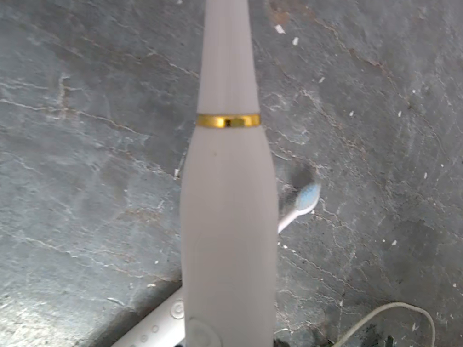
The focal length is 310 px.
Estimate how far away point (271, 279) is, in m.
0.07
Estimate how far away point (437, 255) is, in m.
0.34
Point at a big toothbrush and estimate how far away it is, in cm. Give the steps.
Location: (221, 337)
Endpoints: (180, 204), (277, 204)
Size in pixels = 277 - 180 = 97 px
Real size ≈ 2.2 cm
Distance from the camera = focal length · real size / size in pixels = 310 · 2.2 / 97 = 7.0 cm
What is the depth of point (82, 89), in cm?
16.1
